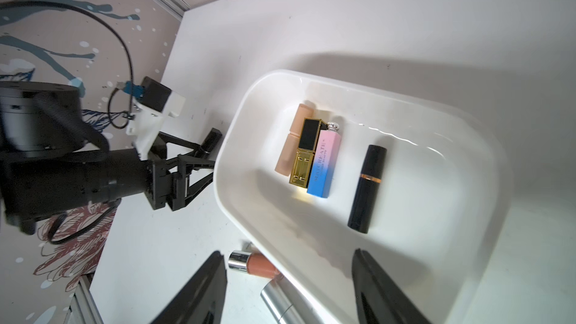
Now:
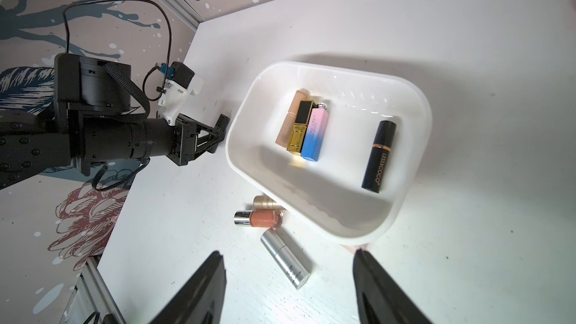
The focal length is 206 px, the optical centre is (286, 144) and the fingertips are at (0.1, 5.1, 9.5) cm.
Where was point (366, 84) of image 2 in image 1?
[386, 105]
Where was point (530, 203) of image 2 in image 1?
out of view
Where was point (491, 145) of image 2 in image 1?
out of view
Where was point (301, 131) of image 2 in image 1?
[307, 159]
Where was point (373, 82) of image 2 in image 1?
[394, 104]
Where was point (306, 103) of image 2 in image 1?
[312, 123]
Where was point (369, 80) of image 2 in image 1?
[389, 101]
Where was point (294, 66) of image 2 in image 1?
[293, 77]
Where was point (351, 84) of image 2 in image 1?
[367, 102]
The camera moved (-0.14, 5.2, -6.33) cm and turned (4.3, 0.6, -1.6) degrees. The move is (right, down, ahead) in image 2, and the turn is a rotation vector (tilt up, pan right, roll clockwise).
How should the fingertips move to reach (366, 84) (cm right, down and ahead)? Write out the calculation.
Same point in image 1: (386, 105)
Lens distortion: small
With the camera's turn undone = (386, 105) rotated by (-4.3, -0.6, 1.6) degrees = (383, 124)
Disparity in y = 124 - 84 = 40 px
Pixels from centre = 124 - 144 = -20 px
Depth = (focal length × move down - pixels from centre × move ahead) / disparity = (206 × 5.2 - (-20) × (-6.33)) / 40 = (1071.2 - 126.6) / 40 = 944.6 / 40 = 23.6 cm
Right of the camera ≈ 9.1 cm
Down from the camera ≈ -6.4 cm
Offset = (right, down, depth) - fingertips = (9.1, -6.4, 23.6) - (0.1, 5.1, 9.5) = (9.0, -11.5, 14.1) cm
Is that point where the fingertips would close? no
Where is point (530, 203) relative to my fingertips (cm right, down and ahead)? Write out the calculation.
Same point in image 1: out of view, so can't triangulate
Depth ≈ 17.8 cm
Right of the camera ≈ 21.2 cm
Down from the camera ≈ 4.8 cm
Offset = (right, down, depth) - fingertips = (21.2, 4.8, 17.8) - (0.1, 5.1, 9.5) = (21.1, -0.3, 8.3) cm
Is that point where the fingertips would close? no
